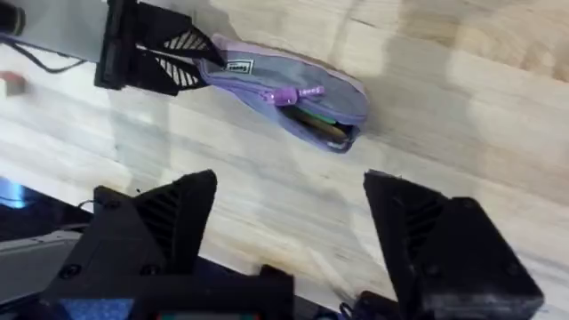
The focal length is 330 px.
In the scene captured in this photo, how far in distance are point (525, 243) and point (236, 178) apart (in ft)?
1.355

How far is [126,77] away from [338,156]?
0.276 metres

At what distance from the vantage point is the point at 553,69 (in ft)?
1.162

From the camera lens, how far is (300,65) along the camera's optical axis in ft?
1.226

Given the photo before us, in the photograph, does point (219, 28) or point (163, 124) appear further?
point (163, 124)

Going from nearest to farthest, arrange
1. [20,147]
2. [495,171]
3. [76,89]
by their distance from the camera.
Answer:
[495,171] < [76,89] < [20,147]

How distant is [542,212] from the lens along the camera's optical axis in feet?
1.354

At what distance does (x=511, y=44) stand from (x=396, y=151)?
0.564 feet

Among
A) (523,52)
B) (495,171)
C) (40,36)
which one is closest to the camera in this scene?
(40,36)

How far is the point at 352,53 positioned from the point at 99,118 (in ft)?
1.367

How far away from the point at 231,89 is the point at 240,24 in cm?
10.2

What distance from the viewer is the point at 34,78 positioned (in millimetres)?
536

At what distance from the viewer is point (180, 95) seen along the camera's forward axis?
0.481m

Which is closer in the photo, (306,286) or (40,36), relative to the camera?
(40,36)

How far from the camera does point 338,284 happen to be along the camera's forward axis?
540 millimetres

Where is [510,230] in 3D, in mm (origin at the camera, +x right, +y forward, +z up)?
(296, 432, -101)

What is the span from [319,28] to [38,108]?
0.500m

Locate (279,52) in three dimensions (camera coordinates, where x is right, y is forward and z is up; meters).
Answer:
(-0.010, 0.394, 0.124)

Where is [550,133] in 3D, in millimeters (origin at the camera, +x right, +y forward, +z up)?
(305, 378, 25)

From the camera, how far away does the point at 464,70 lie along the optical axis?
14.80 inches

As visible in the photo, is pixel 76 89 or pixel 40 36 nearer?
pixel 40 36

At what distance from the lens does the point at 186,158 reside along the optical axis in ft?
1.709

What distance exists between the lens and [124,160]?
554mm
